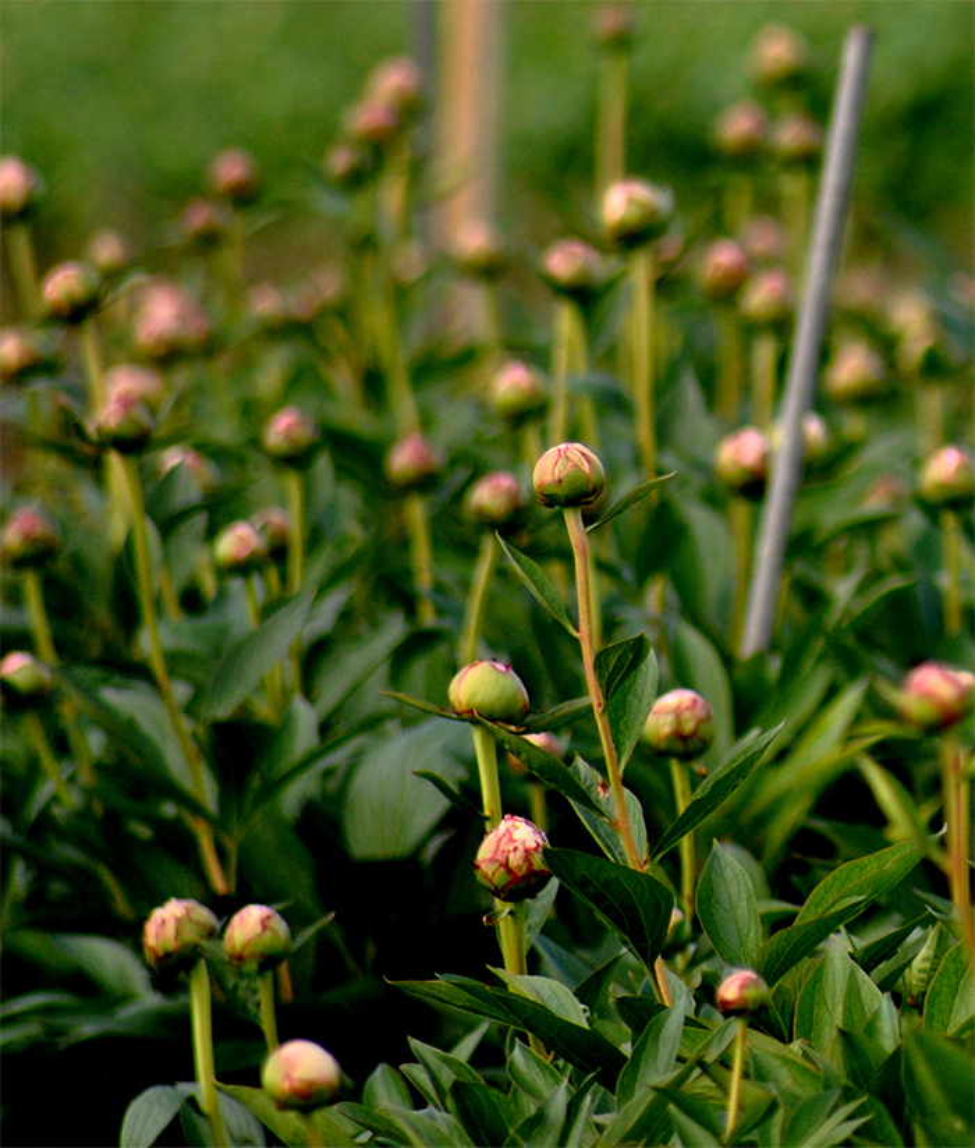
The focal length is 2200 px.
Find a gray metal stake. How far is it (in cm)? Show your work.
Location: (808, 337)
Edges: (747, 655), (864, 25)
Span in pixels = √((864 − 747)² + (655 − 25)²) = 641 px
Real span ≈ 37.3 cm
Distance = focal length × real span / span in pixels = 2200 × 37.3 / 641 = 128.0 cm
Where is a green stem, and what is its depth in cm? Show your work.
Location: (165, 677)
Edges: (119, 456), (215, 890)
Span in pixels = √((215 − 119)² + (890 − 456)²) = 444 px
Real span ≈ 23.2 cm
Distance = focal length × real span / span in pixels = 2200 × 23.2 / 444 = 115.0 cm
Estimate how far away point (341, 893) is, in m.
1.127
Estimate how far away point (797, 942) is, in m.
0.899
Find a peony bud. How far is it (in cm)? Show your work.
Location: (513, 860)
Edges: (510, 900), (516, 817)
Span in pixels = √((516 − 510)² + (900 − 817)²) = 83 px
Real span ≈ 3.5 cm
Distance = focal length × real span / span in pixels = 2200 × 3.5 / 83 = 92.8 cm
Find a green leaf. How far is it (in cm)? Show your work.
Location: (716, 790)
Edges: (651, 858), (779, 725)
Span in pixels = √((779 − 651)² + (858 − 725)²) = 185 px
Real span ≈ 7.7 cm
Distance = focal length × real span / span in pixels = 2200 × 7.7 / 185 = 91.6 cm
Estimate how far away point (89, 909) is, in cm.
118.9
